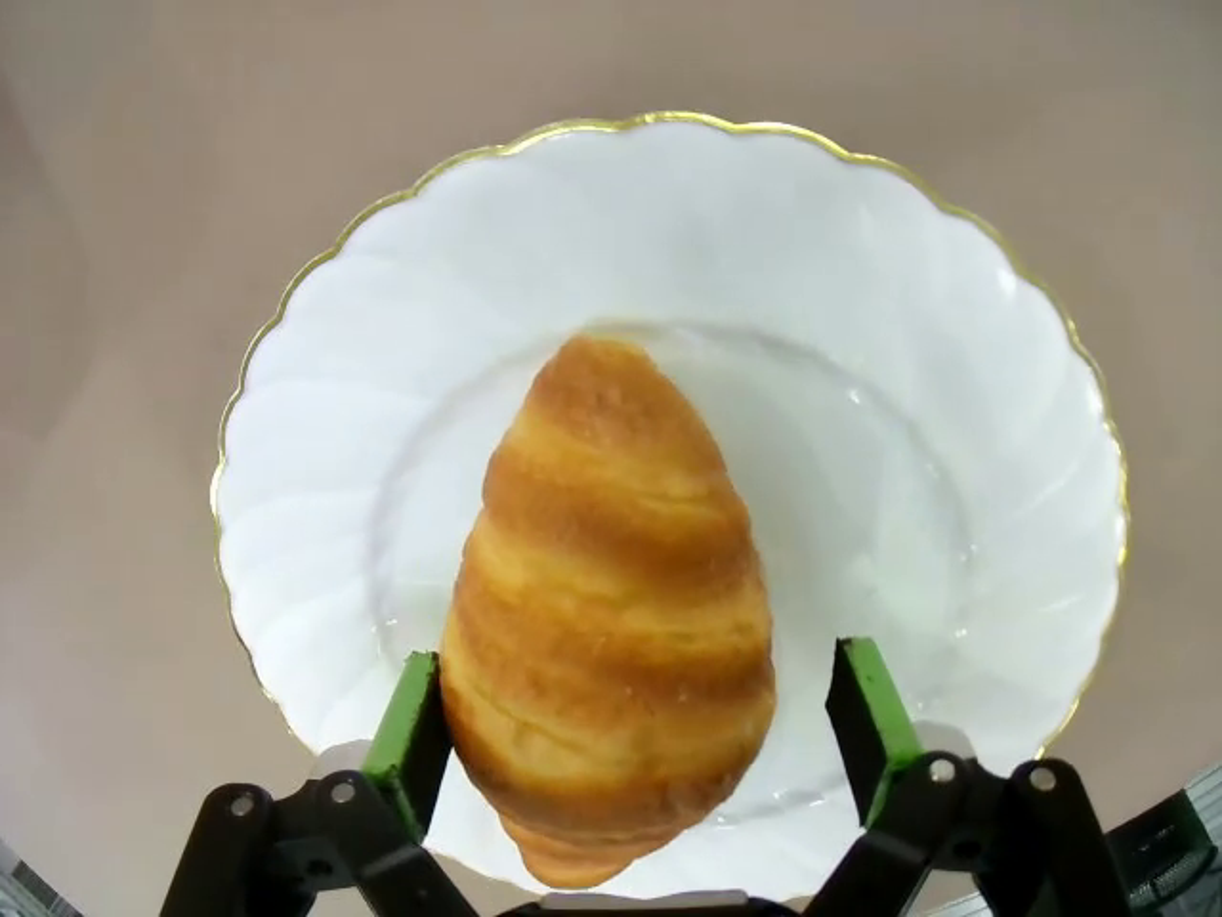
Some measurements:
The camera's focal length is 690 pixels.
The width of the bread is 0.061 m.
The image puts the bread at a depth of 0.114 m.
